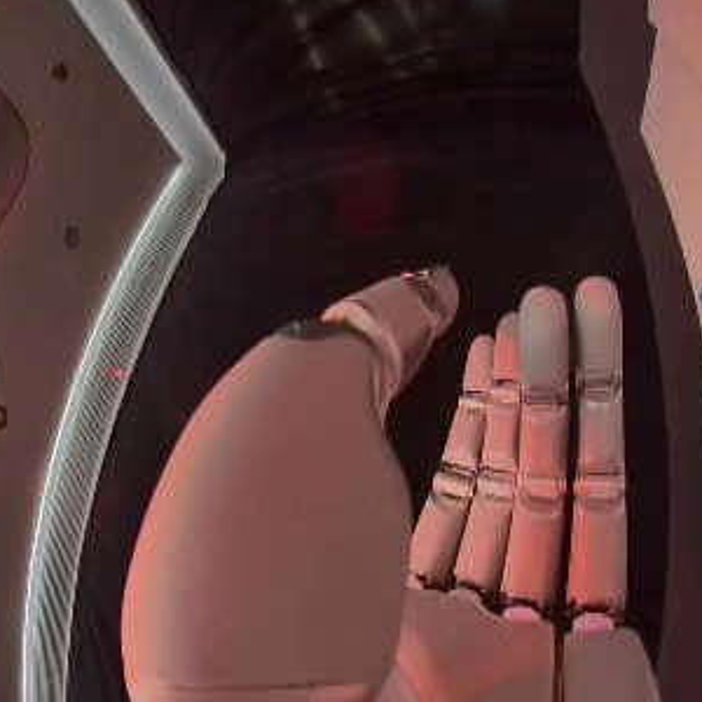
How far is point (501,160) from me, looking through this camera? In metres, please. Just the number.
0.723
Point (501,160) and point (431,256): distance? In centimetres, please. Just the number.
30.6
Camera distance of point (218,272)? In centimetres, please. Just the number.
111.4
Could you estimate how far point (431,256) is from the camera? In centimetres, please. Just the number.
71.5
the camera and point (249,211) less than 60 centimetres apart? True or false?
False.
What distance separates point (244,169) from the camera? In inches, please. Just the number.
52.2
